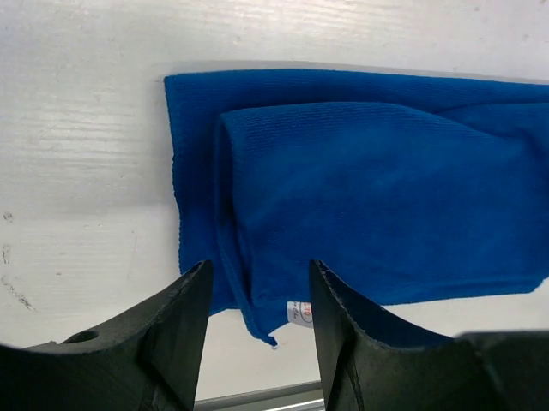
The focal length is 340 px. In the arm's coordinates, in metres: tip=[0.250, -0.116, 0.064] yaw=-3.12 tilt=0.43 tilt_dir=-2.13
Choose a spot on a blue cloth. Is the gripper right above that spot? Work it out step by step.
Blue cloth: at (407, 181)
Going straight down, the gripper lands at: (247, 222)
Gap right in the image: about 0.099 m
Gap up in the image: about 0.012 m
Image right, in the arm's axes = (cos(yaw), sin(yaw)) = (cos(-3.12), sin(-3.12)) = (-1.000, -0.022)
Image up, in the arm's axes = (-sin(yaw), cos(yaw)) = (0.022, -1.000)
Move = gap right * image right + gap up * image up = 0.099 * (-1.000, -0.022) + 0.012 * (0.022, -1.000) = (-0.099, -0.014) m
Target = tip + move = (0.250, -0.116) + (-0.099, -0.014) = (0.151, -0.130) m
Length of the move = sqrt((-0.099)^2 + (-0.014)^2) = 0.100 m
Lined up (within 0.02 m)? 0.100 >= 0.02, so no
